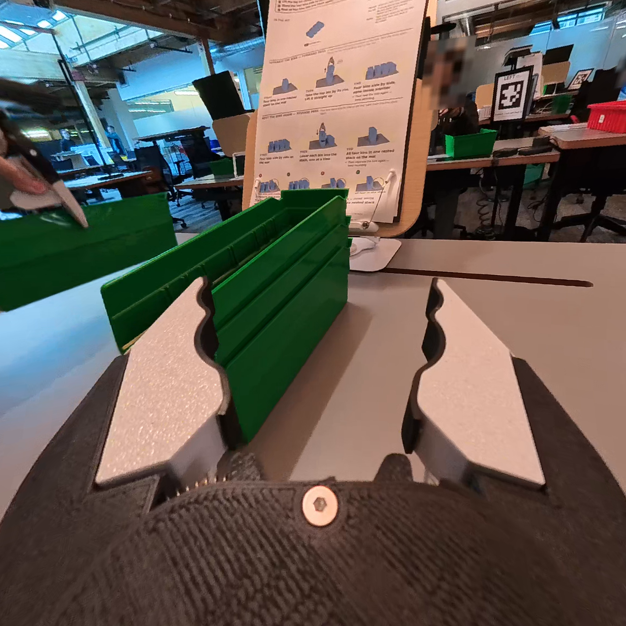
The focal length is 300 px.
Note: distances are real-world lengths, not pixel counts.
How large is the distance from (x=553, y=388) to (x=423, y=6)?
0.544 m

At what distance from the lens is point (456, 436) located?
0.065 meters

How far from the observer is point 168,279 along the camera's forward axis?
0.276m

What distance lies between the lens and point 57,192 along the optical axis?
38.4cm

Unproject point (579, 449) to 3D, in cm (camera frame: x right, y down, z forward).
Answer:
(5.6, 2.8, 6.2)

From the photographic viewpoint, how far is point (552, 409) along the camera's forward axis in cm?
7.0

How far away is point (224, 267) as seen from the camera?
1.105 ft

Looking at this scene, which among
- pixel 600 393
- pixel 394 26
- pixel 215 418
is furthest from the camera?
pixel 394 26

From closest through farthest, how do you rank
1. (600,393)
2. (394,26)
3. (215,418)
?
(215,418), (600,393), (394,26)

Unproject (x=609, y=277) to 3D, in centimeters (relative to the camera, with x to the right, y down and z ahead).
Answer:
(44.0, -5.5, 42.6)

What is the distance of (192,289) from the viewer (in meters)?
0.116

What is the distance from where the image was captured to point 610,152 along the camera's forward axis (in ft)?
4.027

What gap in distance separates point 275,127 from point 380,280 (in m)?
0.340

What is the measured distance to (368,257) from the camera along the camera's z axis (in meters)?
0.596

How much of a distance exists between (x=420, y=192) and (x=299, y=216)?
189 mm

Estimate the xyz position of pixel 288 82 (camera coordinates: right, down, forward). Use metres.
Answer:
(-0.045, -0.416, 0.511)

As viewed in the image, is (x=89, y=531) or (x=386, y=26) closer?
(x=89, y=531)

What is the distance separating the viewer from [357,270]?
556 mm

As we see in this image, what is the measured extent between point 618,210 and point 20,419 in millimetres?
3770

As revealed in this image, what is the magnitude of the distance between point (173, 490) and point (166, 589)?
23 mm

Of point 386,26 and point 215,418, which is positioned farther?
point 386,26

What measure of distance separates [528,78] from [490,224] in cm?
100.3

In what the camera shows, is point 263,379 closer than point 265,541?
No
